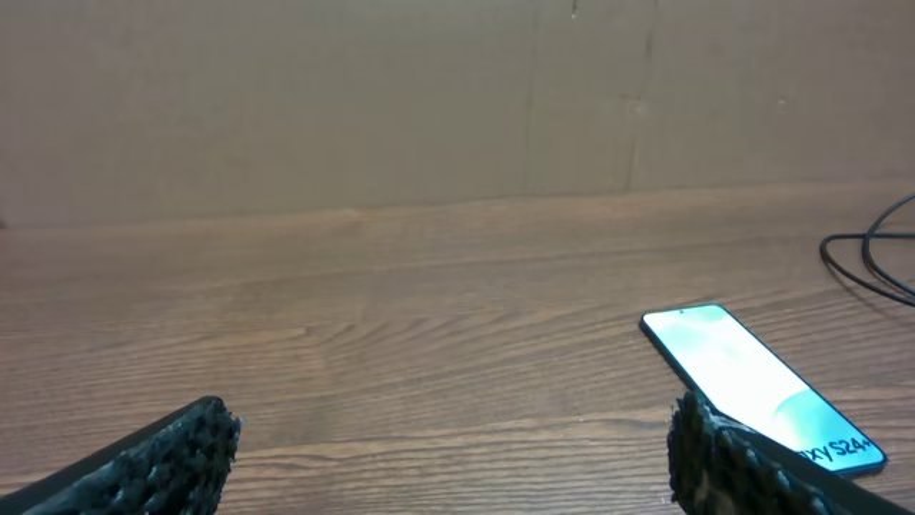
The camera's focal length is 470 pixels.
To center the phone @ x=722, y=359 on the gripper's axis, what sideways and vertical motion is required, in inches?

Shift 7.6 inches to the right and 5.6 inches down.

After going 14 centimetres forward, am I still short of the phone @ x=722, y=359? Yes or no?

yes

